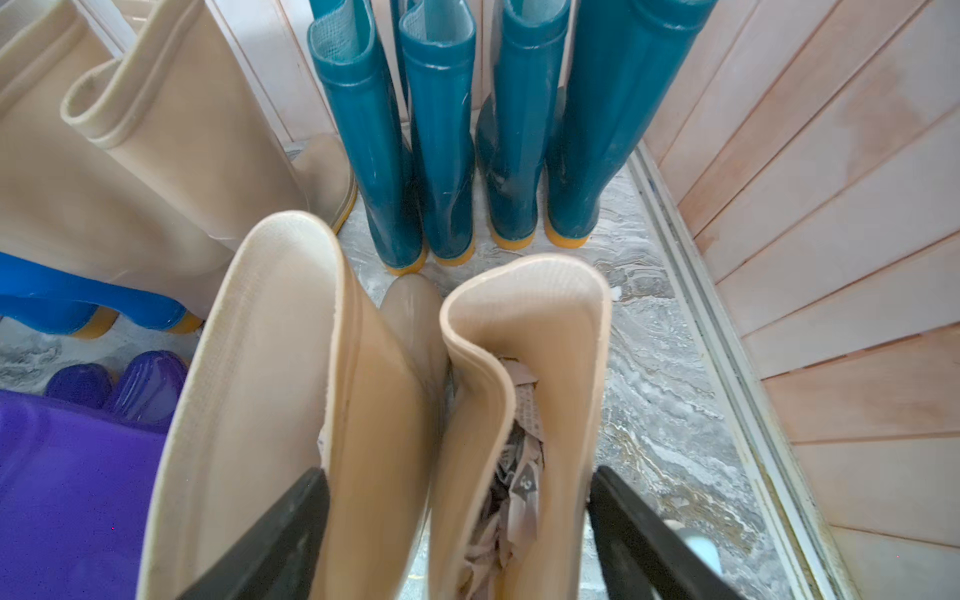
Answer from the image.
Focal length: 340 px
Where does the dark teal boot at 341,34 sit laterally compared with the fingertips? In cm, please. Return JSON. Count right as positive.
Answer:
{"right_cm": -7.4}
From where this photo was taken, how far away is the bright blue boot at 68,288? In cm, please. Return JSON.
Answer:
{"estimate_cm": 30.8}
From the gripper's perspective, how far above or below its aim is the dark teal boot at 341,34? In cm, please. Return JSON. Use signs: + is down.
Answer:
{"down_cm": -13.0}
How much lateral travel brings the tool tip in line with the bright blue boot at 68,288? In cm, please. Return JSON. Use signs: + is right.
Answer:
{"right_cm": -36.4}
